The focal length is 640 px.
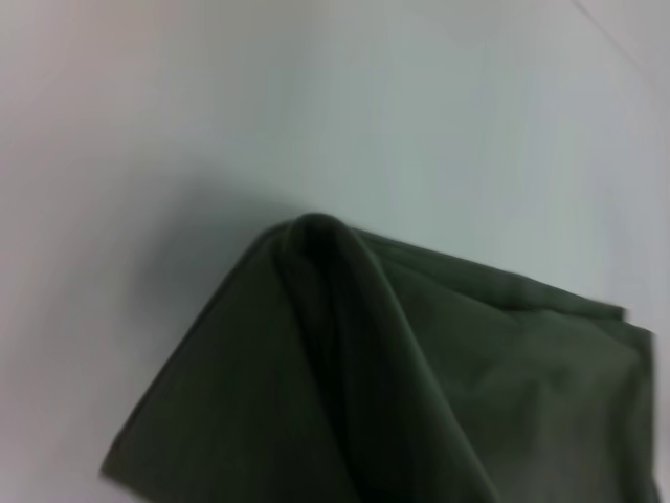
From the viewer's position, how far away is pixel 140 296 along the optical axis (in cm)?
22.3

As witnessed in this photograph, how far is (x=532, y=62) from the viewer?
455mm

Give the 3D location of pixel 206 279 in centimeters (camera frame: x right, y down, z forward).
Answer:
(-4.6, 0.9, 24.3)

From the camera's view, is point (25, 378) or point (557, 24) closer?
point (25, 378)

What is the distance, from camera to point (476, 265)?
1.253 ft

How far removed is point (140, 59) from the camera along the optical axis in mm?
230

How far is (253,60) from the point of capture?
26.8 centimetres

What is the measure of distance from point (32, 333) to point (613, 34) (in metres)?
0.56

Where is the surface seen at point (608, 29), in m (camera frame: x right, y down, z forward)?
(0.247, -0.199, 0.567)

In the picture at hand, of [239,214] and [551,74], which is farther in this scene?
[551,74]

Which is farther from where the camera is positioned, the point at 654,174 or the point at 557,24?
the point at 654,174

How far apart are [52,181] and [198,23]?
0.289 ft

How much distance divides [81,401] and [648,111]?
61.1 centimetres

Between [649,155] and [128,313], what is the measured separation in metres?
0.57

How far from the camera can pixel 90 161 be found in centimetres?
21.4

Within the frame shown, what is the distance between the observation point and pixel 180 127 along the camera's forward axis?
0.786 feet

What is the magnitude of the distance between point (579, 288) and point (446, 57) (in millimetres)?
217

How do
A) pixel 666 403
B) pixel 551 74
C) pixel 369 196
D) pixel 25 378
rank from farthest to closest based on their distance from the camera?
pixel 666 403, pixel 551 74, pixel 369 196, pixel 25 378

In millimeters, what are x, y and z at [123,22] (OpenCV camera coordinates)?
(-72, -82, 226)

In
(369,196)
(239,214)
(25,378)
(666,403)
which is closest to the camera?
(25,378)

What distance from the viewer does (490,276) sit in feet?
1.28

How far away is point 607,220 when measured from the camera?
0.54m
